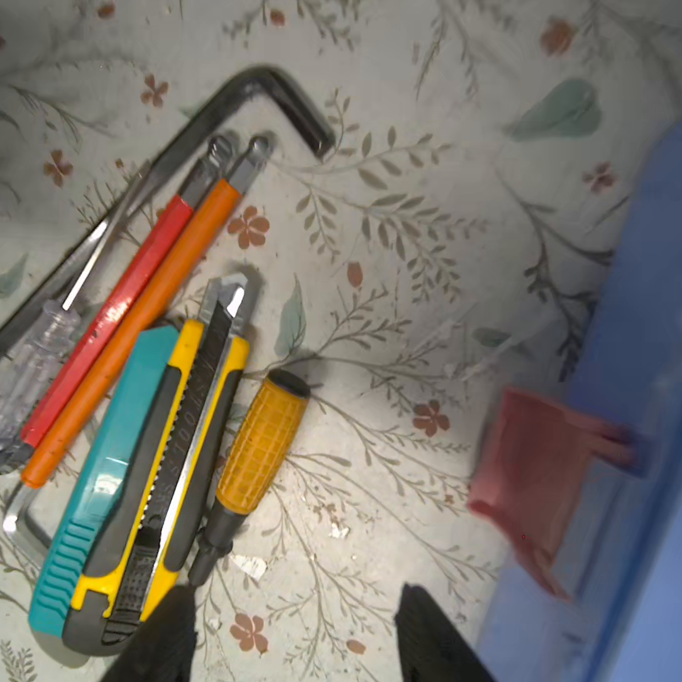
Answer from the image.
(1) Sideways adjustment for the screwdriver seen at (276, 412)?
Solution: I'd say 0.3 inches left.
(2) The screwdriver seen at (276, 412): still ahead of the fingertips after they advance 1 inch in the direction they face?
Solution: Yes
